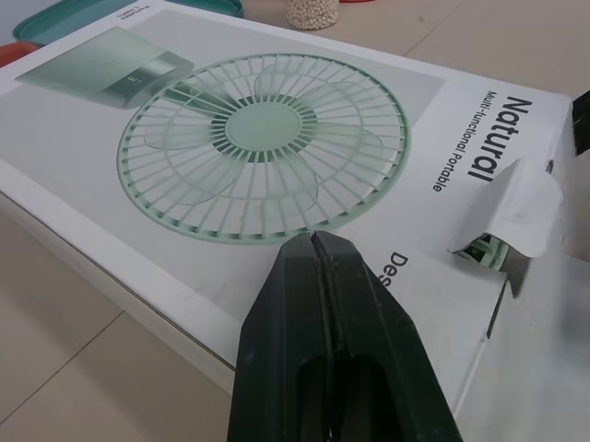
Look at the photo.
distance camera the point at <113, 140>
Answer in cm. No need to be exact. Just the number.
14

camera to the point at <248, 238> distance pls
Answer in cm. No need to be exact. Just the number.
11

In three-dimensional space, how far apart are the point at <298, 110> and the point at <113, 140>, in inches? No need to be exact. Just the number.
3

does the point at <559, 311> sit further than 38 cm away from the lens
Nope.

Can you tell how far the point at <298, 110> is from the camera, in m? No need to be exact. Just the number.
0.15

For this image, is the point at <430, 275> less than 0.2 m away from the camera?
Yep.

